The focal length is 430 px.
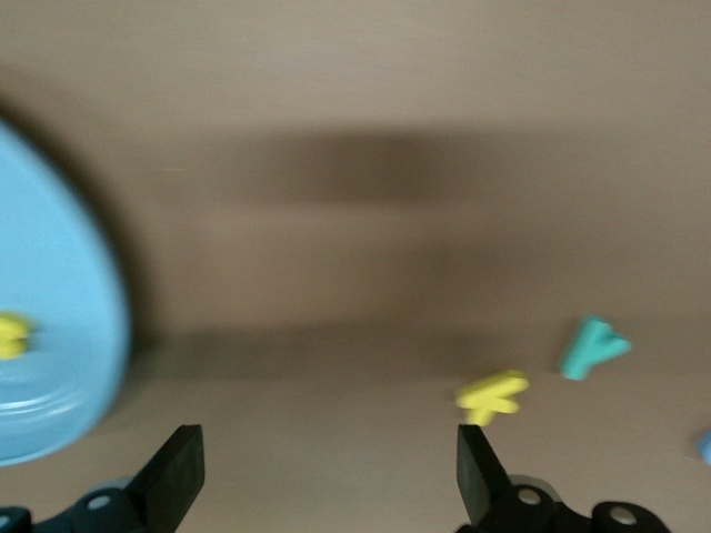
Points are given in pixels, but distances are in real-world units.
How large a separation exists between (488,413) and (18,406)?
0.252 m

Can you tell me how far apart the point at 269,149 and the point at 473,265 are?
0.108 m

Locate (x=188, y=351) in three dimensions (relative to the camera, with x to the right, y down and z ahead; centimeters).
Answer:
(-8.9, 4.2, 22.4)

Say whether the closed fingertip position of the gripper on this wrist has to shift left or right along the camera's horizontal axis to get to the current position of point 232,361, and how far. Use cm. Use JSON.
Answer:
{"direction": "left", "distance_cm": 5.6}

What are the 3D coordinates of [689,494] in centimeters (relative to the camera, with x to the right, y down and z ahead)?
(20.1, 13.6, 26.1)

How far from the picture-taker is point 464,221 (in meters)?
0.197

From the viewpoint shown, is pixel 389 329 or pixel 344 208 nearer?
pixel 344 208

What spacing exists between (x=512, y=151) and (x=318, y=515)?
0.241 meters

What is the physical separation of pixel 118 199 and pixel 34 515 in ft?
0.743

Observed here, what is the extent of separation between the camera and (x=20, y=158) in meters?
0.176

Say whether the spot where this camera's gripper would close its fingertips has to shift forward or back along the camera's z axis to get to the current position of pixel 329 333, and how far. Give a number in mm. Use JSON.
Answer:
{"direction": "forward", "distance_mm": 55}

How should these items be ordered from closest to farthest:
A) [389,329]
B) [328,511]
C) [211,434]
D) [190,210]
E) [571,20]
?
1. [571,20]
2. [190,210]
3. [389,329]
4. [211,434]
5. [328,511]

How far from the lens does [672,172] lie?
187 millimetres

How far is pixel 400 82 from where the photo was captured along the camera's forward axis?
175mm

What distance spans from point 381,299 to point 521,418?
10.9 centimetres

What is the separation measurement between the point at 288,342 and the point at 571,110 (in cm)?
16.8

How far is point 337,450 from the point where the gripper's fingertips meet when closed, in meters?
0.095

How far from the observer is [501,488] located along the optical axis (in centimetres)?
11.2

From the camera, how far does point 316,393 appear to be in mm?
234

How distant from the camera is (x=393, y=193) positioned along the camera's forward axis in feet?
0.630

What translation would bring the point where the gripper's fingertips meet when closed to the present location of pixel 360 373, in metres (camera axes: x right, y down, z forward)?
(0.011, -0.008, 0.065)

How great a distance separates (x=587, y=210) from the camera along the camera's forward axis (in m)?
0.194

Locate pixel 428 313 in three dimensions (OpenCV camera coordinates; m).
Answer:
(0.034, 0.021, 0.215)

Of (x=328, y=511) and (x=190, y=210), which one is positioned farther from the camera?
(x=328, y=511)

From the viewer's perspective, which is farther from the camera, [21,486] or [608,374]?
[21,486]

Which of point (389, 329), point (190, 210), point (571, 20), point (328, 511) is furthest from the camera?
point (328, 511)

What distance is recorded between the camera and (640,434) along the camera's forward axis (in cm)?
24.3
